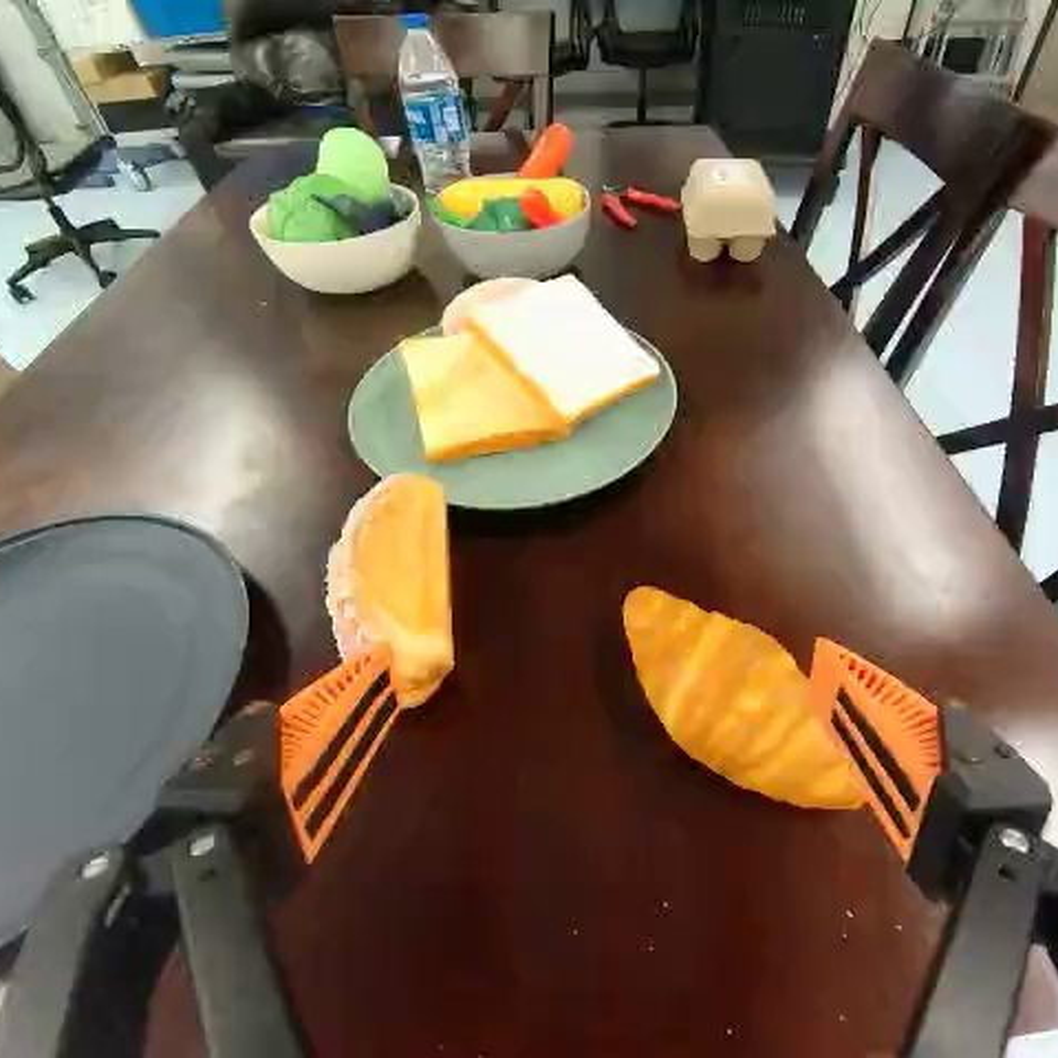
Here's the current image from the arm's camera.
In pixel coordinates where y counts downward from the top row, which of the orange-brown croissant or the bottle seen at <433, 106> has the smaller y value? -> the bottle
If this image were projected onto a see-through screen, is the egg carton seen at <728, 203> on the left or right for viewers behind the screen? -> left
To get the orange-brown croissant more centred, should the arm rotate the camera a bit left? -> no
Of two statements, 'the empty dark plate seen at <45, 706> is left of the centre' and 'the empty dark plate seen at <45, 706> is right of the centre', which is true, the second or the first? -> the first
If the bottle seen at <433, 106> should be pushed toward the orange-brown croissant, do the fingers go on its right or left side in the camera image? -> left
